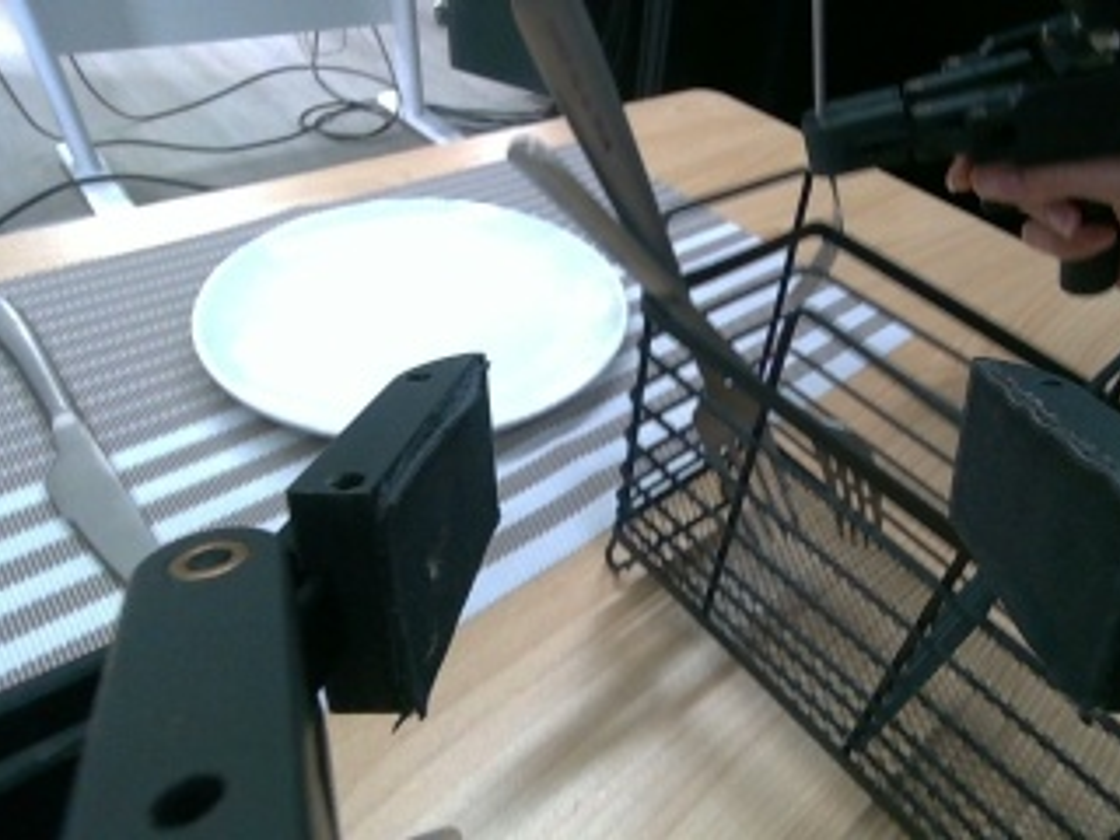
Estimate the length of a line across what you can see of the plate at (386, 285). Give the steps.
True span ≈ 19.6 cm
Edge pixels: (193, 327), (623, 302)
Apparent span = √((623 - 193)² + (327 - 302)²) = 431 px
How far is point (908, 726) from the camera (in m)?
0.256
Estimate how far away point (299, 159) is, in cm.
174.3
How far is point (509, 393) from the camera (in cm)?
34.6
